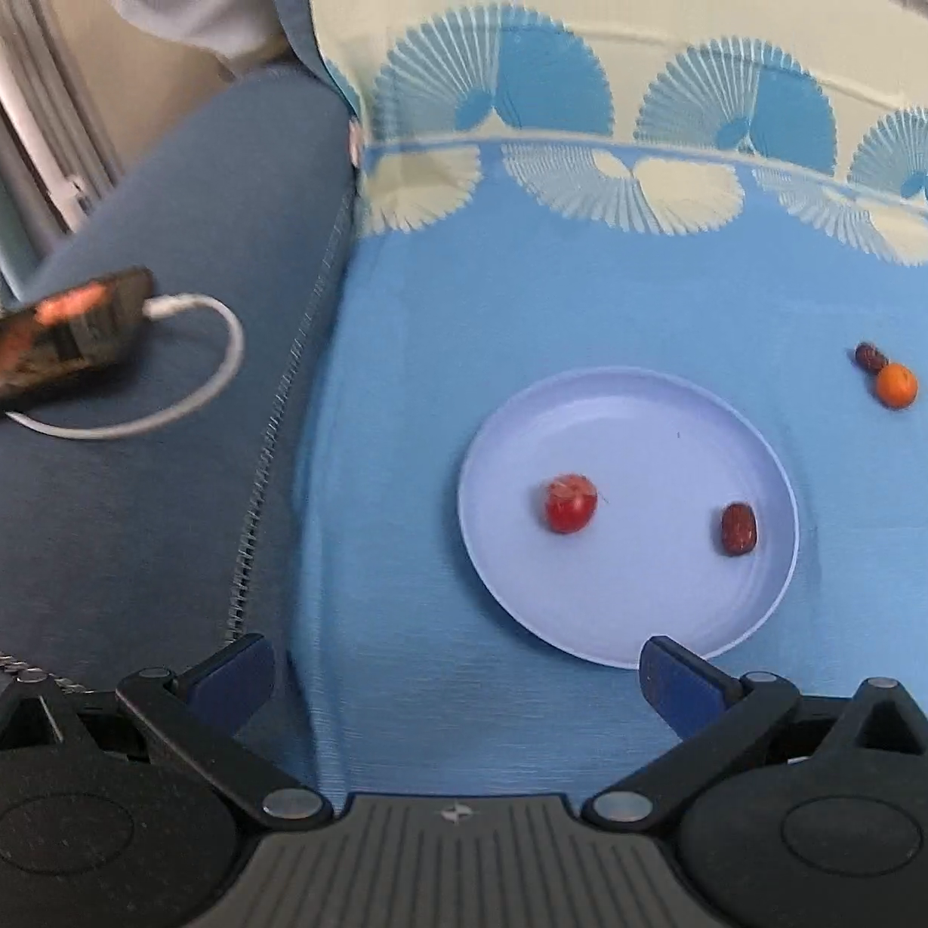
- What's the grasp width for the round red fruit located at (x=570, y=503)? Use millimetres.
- Roughly 33 mm.
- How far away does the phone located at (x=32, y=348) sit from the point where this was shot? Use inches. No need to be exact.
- Around 8 in.
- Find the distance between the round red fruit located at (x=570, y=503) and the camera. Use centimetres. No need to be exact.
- It's about 31 cm away.
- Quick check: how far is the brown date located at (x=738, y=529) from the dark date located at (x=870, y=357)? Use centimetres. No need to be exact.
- It's about 24 cm.
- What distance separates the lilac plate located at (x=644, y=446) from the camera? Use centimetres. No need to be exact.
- It's about 35 cm away.
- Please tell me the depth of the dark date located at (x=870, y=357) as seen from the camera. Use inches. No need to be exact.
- I'd estimate 14 in.
